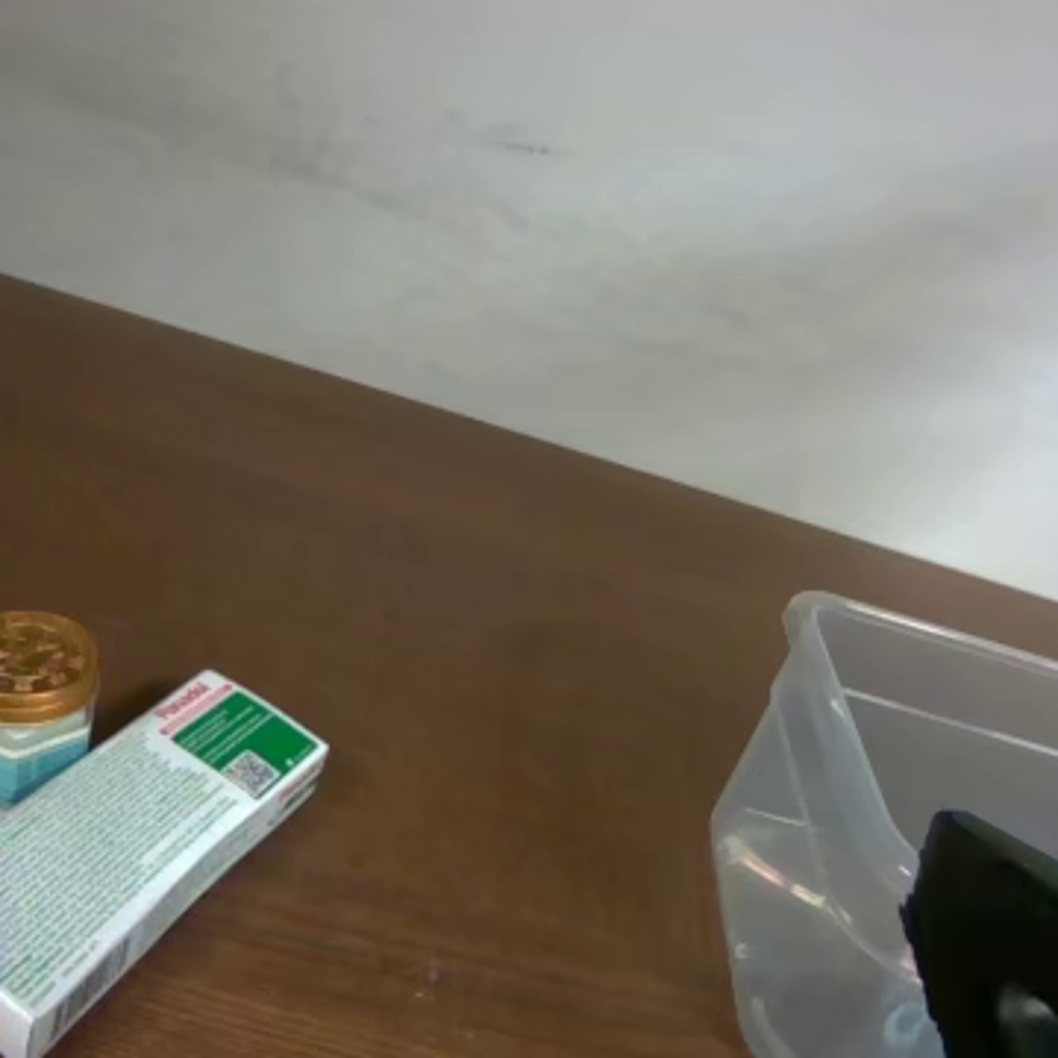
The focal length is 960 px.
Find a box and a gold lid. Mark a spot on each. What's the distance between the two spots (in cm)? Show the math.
Box: at (110, 850), depth ≈ 24.8 cm
Gold lid: at (24, 665), depth ≈ 26.5 cm
Difference across the image ≈ 5.5 cm
Depth difference = 26.5 - 24.8 = 1.7 cm
Straight-line distance = √(difference across the image² + depth difference²) = √(5.5² + 1.7²) = 5.8 cm
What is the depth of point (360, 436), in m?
0.570
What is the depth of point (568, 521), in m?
0.552
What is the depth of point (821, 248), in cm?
56.9
